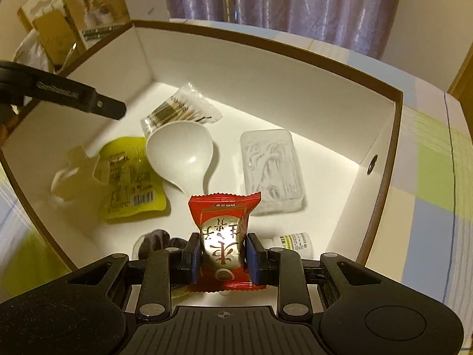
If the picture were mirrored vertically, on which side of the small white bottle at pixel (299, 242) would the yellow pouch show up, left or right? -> left
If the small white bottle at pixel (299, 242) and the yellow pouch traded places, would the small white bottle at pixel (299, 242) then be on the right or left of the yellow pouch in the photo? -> left
